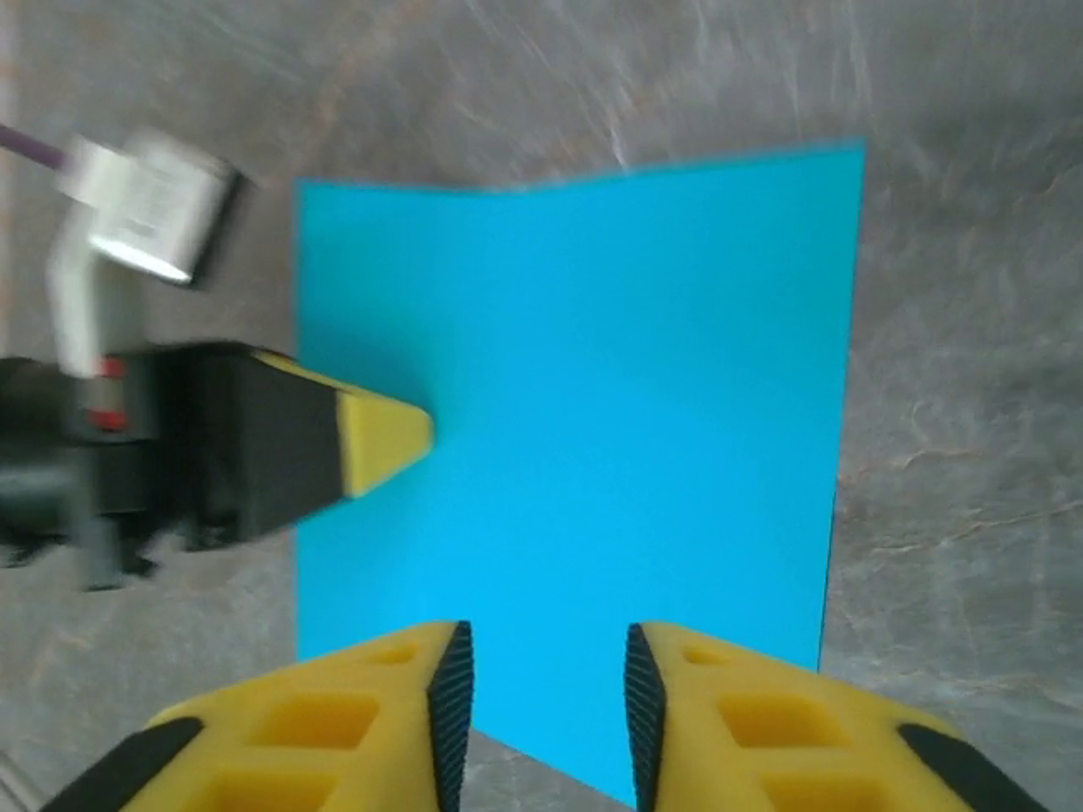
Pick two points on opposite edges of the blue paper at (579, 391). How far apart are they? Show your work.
Actual size ≈ 18.9 cm
Edge pixels: (578, 777), (581, 183)
Apparent size = sqrt((581 - 578)^2 + (777 - 183)^2) = 594 px
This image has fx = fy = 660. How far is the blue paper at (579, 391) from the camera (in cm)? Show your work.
Depth = focal length * actual size / apparent size = 660 * 18.9 / 594 = 21.0 cm
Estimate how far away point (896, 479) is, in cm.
15.7
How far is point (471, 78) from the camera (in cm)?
24.4
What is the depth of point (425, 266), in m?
0.254
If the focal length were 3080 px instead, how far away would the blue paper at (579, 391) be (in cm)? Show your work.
Depth = focal length * actual size / apparent size = 3080 * 18.9 / 594 = 98.0 cm
